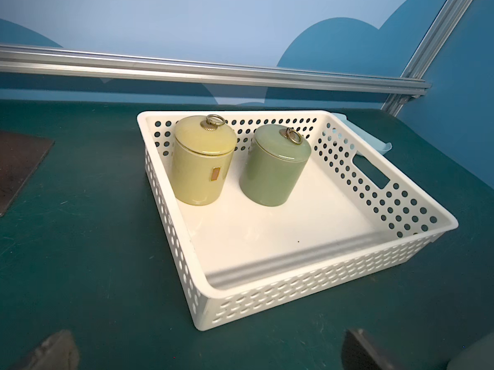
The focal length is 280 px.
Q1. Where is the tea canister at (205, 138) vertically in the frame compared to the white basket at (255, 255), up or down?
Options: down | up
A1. up

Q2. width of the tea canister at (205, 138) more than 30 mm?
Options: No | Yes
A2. Yes

